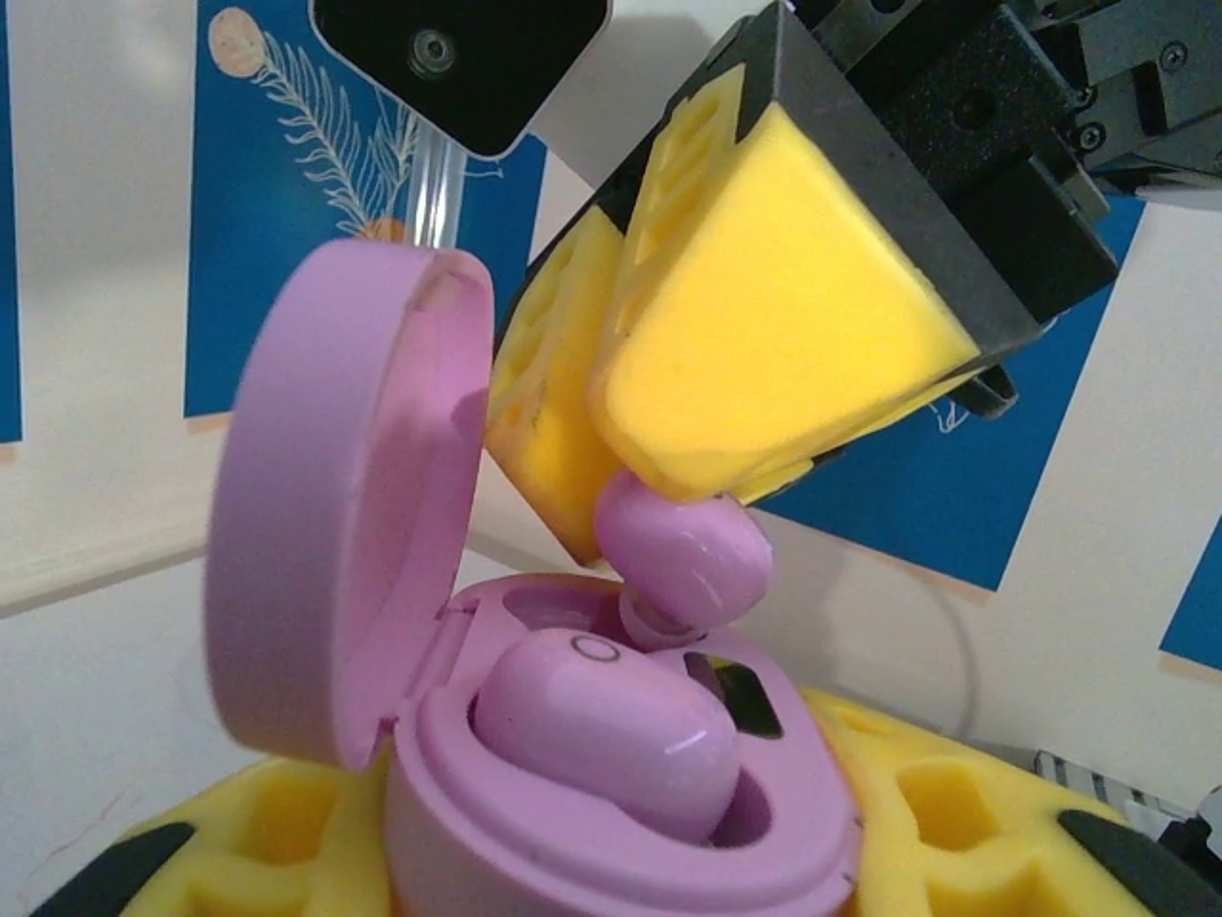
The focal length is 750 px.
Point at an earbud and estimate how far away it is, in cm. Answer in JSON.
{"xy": [575, 707], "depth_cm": 6.6}
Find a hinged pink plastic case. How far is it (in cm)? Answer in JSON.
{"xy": [478, 835], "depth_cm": 6.3}
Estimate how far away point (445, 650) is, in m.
0.088
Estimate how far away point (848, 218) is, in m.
0.075
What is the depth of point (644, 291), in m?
0.078
